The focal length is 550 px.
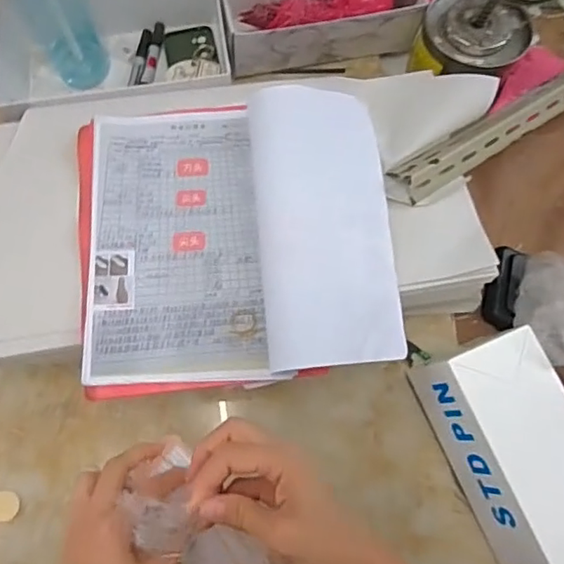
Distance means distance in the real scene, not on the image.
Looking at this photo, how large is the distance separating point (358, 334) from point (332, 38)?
1.439ft

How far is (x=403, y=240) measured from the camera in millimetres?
637

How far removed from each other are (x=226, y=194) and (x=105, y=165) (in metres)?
0.143

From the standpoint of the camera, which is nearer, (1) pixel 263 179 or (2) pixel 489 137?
(1) pixel 263 179

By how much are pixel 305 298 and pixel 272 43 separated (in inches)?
15.13

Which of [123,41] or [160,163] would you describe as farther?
[123,41]

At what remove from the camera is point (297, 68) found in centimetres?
79.6

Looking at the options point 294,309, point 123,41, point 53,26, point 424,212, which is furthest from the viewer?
point 123,41

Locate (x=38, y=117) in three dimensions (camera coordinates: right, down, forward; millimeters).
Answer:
(-299, -202, 631)

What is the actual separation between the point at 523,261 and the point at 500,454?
256 mm

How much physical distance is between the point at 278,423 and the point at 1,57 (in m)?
0.630

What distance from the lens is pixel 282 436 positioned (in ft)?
2.152

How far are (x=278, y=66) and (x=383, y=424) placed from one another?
49.9 centimetres

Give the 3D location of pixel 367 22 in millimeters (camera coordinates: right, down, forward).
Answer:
(120, -367, 746)

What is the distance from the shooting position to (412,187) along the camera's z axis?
2.002 feet

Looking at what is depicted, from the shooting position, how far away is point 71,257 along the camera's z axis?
615mm

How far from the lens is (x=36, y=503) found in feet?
2.069

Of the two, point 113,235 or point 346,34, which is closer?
point 113,235

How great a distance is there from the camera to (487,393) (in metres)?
0.573

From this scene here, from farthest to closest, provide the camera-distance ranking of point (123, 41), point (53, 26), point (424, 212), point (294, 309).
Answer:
point (123, 41)
point (53, 26)
point (424, 212)
point (294, 309)

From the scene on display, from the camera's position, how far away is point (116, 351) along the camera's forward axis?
0.562 m

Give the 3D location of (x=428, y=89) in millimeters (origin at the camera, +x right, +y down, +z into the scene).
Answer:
(169, -226, 631)

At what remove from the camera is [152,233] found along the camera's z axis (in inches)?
23.23
